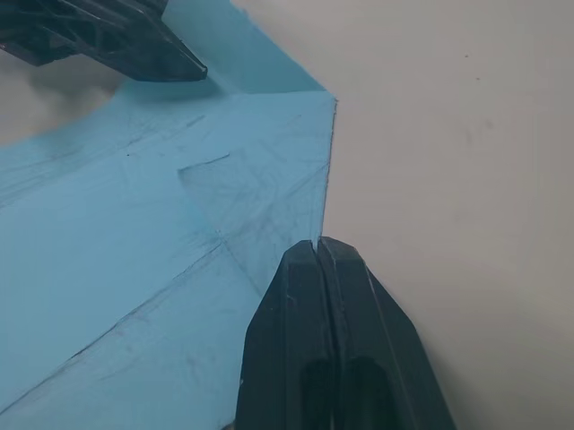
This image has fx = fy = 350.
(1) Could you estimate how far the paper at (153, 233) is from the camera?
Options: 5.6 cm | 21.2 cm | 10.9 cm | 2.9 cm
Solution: 10.9 cm
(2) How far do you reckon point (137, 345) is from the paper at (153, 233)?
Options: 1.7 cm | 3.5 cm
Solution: 3.5 cm
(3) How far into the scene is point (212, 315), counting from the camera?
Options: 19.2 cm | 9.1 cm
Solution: 9.1 cm
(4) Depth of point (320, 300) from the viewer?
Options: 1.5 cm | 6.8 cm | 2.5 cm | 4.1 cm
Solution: 6.8 cm
